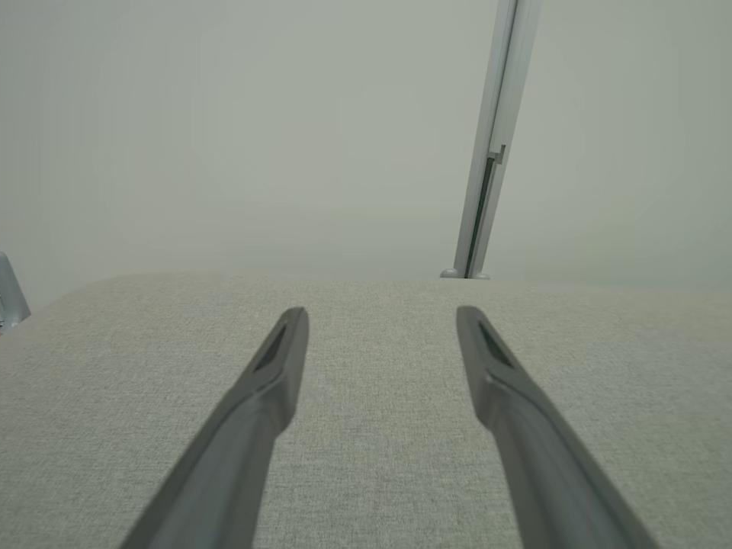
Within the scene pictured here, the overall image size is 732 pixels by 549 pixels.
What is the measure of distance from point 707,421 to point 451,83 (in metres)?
0.625

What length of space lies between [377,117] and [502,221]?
1.058 ft

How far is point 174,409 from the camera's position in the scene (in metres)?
0.260

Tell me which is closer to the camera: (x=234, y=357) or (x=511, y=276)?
(x=234, y=357)

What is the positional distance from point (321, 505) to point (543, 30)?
758mm

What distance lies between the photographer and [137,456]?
0.740 ft

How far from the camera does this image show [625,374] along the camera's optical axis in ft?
0.987

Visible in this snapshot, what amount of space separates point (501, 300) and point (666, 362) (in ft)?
0.557

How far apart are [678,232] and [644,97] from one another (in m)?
0.303

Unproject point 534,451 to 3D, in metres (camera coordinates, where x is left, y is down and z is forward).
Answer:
(-0.030, 0.032, 0.063)

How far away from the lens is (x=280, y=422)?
85 mm

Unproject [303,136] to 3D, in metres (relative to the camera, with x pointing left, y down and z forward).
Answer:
(0.115, -0.256, 0.713)

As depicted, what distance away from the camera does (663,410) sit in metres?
0.264

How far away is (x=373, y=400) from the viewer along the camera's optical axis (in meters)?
0.269

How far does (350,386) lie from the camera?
28.2cm

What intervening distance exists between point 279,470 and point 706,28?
929 millimetres

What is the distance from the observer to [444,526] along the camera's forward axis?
0.625 feet

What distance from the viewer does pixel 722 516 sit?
0.193 metres

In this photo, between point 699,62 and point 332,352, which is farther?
point 699,62

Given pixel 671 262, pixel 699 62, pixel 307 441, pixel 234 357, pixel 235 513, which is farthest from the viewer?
pixel 671 262

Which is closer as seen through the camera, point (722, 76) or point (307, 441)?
point (307, 441)

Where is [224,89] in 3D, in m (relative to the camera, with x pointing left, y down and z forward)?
(0.248, -0.327, 0.682)

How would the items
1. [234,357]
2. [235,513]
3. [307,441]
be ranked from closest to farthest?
1. [235,513]
2. [307,441]
3. [234,357]
